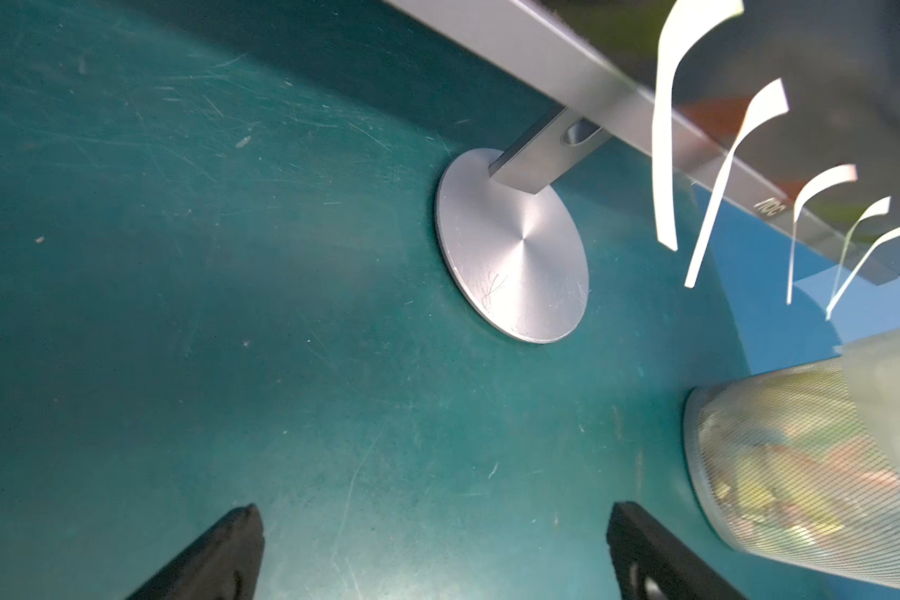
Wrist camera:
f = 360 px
Compute the distance between the fingertips and the strip at (768, 104). Give it in cm. Roughly is fine. Digits only. 18
Do you know how far the fingertips are from the round brushed grey disc? Give it in cm. Roughly is fine. Digits only. 28
